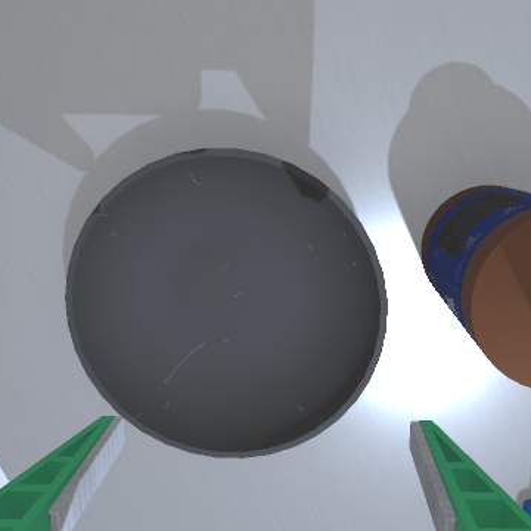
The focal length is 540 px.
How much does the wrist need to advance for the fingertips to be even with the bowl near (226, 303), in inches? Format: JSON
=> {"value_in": 4.9}
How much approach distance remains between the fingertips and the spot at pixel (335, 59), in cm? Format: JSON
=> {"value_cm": 12.7}
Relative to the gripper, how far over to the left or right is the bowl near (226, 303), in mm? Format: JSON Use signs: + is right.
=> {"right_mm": -29}
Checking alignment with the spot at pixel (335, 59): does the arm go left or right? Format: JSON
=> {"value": "right"}
